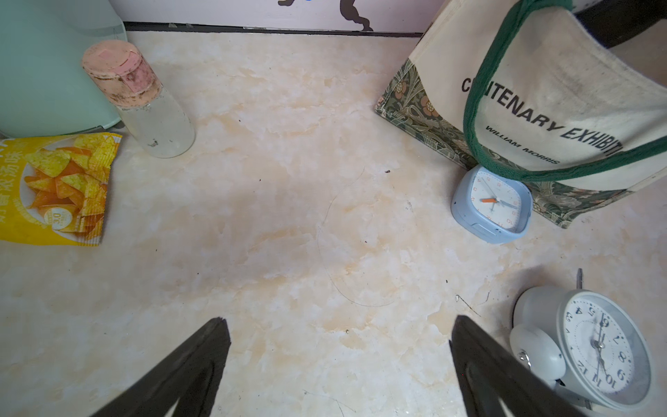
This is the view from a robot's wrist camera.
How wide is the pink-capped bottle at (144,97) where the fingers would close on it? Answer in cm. Looks like 5.0 centimeters.
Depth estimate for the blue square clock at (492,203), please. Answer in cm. 32.0 centimeters from the camera.
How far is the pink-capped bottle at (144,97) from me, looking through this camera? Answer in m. Maybe 0.233 meters.
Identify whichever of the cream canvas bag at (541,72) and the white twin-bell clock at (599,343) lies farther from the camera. The white twin-bell clock is more distant.
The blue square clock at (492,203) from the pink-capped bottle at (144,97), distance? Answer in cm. About 42.8 centimeters, straight-line.
